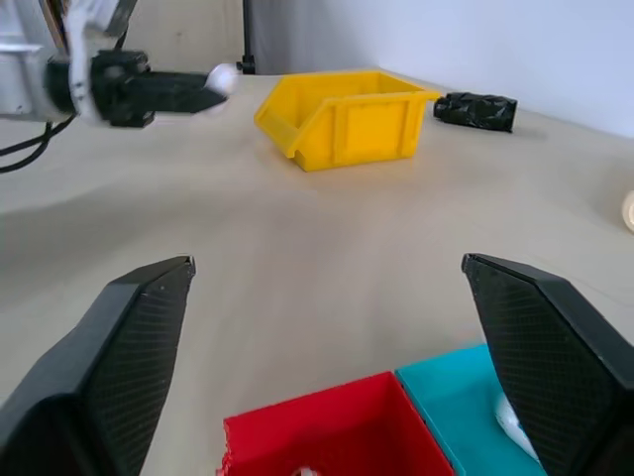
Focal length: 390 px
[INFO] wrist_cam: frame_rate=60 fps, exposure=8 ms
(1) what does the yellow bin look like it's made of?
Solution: It looks like plastic.
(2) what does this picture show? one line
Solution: A gripper's view of a light table with red, turquoise and yellow bins, plus part of another robot arm at the upper left.
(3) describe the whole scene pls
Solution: A pale tabletop seen between two dark ridged gripper fingers, with a red bin and a turquoise bin at the bottom edge. A yellow bin sits further back next to a shiny black object, against a pale wall. At the upper left, part of another robot arm or gripper reaches in, with something white at its tip.
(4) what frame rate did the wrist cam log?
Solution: 60 fps
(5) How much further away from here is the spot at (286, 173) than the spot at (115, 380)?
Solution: 34 cm.
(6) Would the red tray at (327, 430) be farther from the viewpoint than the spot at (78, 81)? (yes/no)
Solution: No.
